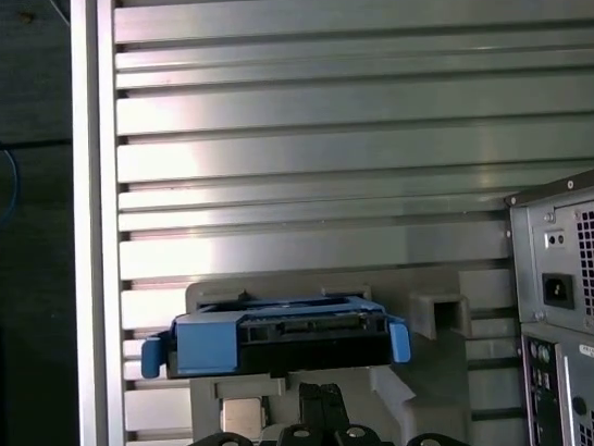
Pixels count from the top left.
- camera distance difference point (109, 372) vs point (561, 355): 5.6 cm
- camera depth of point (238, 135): 35.6 cm
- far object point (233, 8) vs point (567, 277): point (233, 8)
